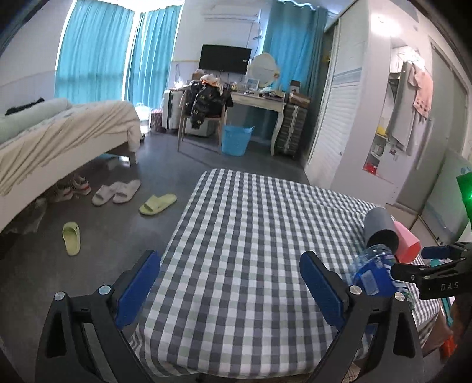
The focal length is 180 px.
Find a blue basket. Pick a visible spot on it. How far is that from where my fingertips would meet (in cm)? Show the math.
Where the fingertips would meet: at (229, 249), depth: about 13.1 cm
Blue basket: at (236, 137), depth: about 190.9 cm
Forward = object depth - fingertip depth = 190.9 - 13.1 = 177.8 cm
Right of the fingertips: about 7.9 cm
Down from the fingertips: about -73.9 cm
Distance = sqrt(forward^2 + right^2 + down^2) = sqrt(177.8^2 + 7.9^2 + (-73.9)^2) = 192.7 cm
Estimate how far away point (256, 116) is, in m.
2.44
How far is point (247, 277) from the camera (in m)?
0.20
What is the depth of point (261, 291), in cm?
18.8
